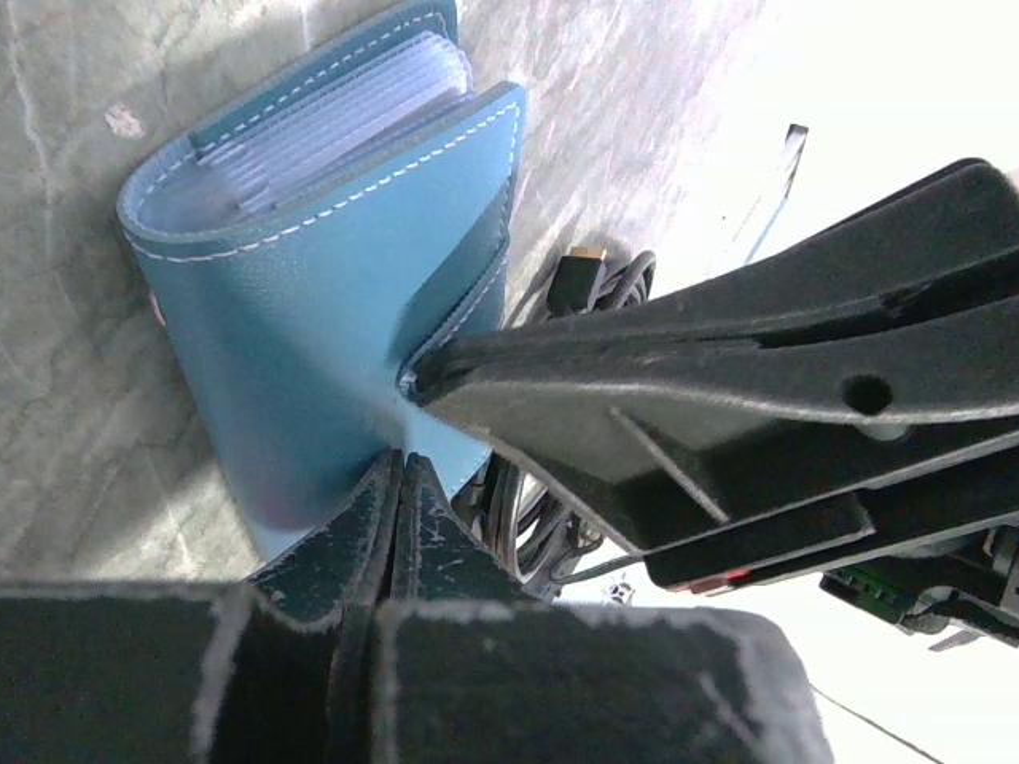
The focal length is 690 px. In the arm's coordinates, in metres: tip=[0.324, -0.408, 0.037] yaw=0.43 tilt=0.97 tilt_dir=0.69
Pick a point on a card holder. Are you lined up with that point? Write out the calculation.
Card holder: pixel (314, 285)
Going straight down, the gripper lands at: (320, 421)
Gap right in the image: about -0.021 m
Gap up in the image: about 0.055 m
Image right, in the arm's axes = (cos(yaw), sin(yaw)) = (cos(0.43), sin(0.43)) = (0.909, 0.417)
Image up, in the arm's axes = (-sin(yaw), cos(yaw)) = (-0.417, 0.909)
Move = gap right * image right + gap up * image up = -0.021 * (0.909, 0.417) + 0.055 * (-0.417, 0.909) = (-0.042, 0.041) m
New position = tip + move = (0.324, -0.408) + (-0.042, 0.041) = (0.282, -0.367) m
Length of the move = sqrt((-0.042)^2 + 0.041^2) = 0.059 m
Lined up (within 0.02 m)? 0.059 >= 0.02, so no
